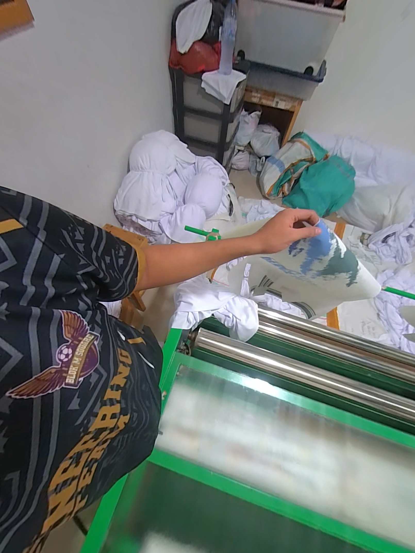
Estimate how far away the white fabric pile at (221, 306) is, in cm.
80.6
